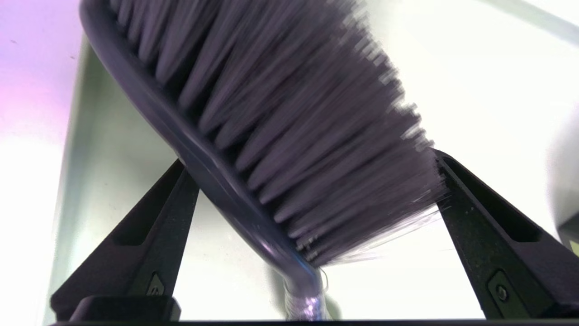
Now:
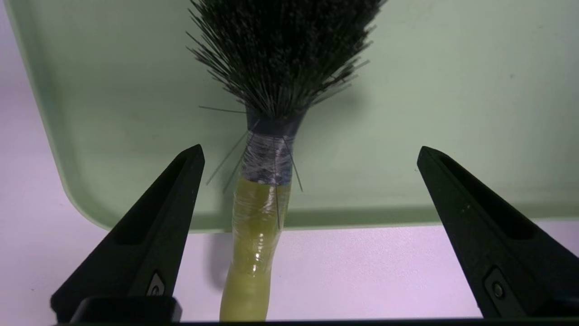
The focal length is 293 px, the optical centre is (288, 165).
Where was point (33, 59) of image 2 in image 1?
[59, 240]
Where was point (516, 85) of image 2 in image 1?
out of view
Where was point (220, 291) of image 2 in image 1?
out of view
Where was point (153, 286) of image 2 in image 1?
on the gripper
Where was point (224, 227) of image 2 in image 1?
out of view
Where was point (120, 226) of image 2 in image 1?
on the gripper
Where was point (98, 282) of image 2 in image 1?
on the gripper
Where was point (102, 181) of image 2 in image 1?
out of view
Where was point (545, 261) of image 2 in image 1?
on the gripper
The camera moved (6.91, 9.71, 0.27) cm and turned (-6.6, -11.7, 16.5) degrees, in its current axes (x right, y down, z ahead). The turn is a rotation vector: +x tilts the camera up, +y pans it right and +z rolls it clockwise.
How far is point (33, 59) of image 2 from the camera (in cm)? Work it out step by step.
Same point in image 1: (59, 240)
Lens distortion: small
Without the rotation = (59, 240) rotated by (6.6, 11.7, -16.5) degrees = (168, 244)
Shift in y = 244 - 59 = 185 px
Pixels from centre = 244 - 165 = 79 px
Depth = (focal length * move down - pixels from centre * move ahead) / shift = (293 * 9.71 - 79 * 0.27) / 185 = (2845.03 - 21.33) / 185 = 2823.7 / 185 = 15.3 cm
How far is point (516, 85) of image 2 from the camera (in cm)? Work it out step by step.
Same point in image 1: out of view, so can't triangulate
Estimated depth ~ 16.4 cm
